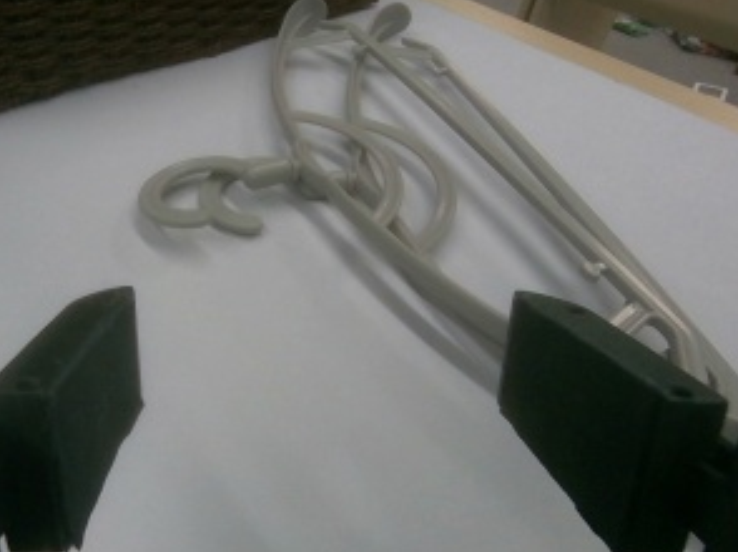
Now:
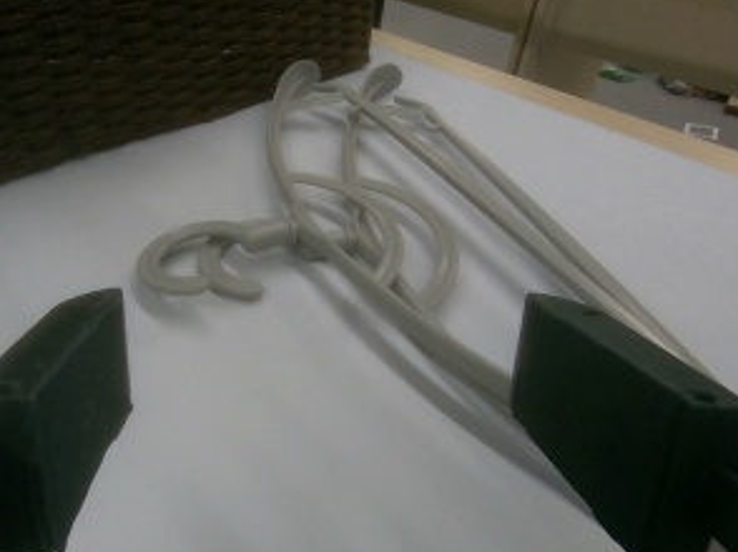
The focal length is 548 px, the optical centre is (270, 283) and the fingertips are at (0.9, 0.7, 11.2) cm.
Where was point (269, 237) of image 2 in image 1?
[271, 174]
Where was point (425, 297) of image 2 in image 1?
[422, 239]
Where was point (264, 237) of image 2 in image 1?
[266, 174]
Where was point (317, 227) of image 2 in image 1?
[319, 166]
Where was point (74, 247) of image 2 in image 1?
[75, 178]
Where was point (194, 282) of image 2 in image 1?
[195, 215]
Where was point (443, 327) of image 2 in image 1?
[437, 267]
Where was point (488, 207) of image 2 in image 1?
[489, 152]
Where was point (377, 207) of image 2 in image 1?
[379, 149]
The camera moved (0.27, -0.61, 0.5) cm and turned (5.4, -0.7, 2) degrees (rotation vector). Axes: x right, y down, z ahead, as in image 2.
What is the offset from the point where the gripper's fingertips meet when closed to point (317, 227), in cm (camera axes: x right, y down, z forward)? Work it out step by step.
Same point in image 1: (319, 166)
Lens distortion: small
Corrected for the turn = (319, 166) rotated by (-5.4, 0.7, -2) degrees = (322, 217)
Shift in y = 217 - 227 = -10 px
Pixels from centre = 217 - 283 = -66 px
Depth = (focal length * move down - pixels from centre * move ahead) / shift = (548 * (-0.61) - (-66) * 0.5) / (-10) = (-334.28 - (-33)) / (-10) = -301.28 / (-10) = 30.1 cm
Right of the camera = (x - centre x) * depth / focal length = (317 - 270) * 30.1 / 548 = 2.6 cm
Down from the camera = (y - centre y) * depth / focal length = (227 - 283) * 30.1 / 548 = -3.1 cm
From the fingertips = (right, down, depth) - fingertips = (2.6, -3.1, 30.1) - (0.9, 0.7, 11.2) = (1.7, -3.8, 18.9) cm
Would the fingertips close on that exact spot? no
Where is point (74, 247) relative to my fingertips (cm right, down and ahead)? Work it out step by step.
Same point in image 1: (75, 178)
Lens distortion: small
Corrected for the turn = (75, 178) rotated by (-5.4, 0.7, -2) degrees = (82, 238)
Shift in y = 238 - 247 = -9 px, too small to triangulate
Depth by eye ~ 30.3 cm
Right of the camera = (x - centre x) * depth / focal length = (74 - 270) * 30.3 / 548 = -10.8 cm
Down from the camera = (y - centre y) * depth / focal length = (247 - 283) * 30.3 / 548 = -2.0 cm
From the fingertips = (right, down, depth) - fingertips = (-10.8, -2.0, 30.3) - (0.9, 0.7, 11.2) = (-11.7, -2.7, 19.1) cm
Would the fingertips close on that exact spot? no
